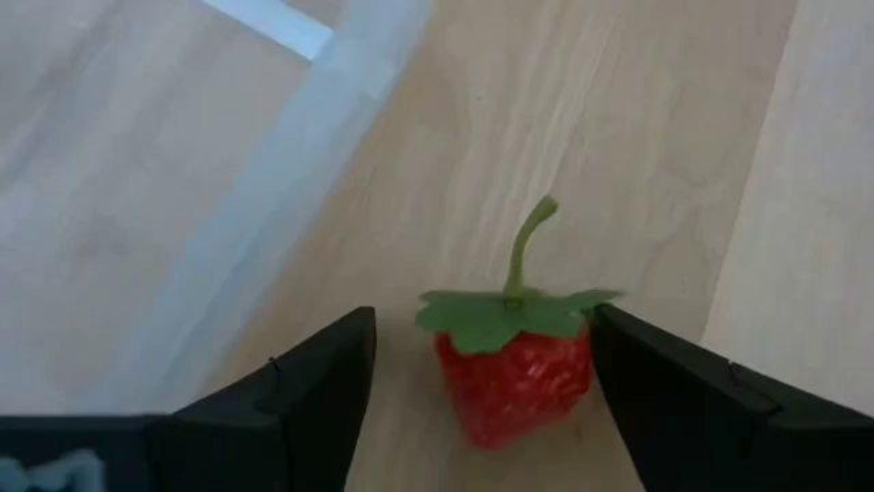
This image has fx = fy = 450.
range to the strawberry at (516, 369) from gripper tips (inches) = 1.0
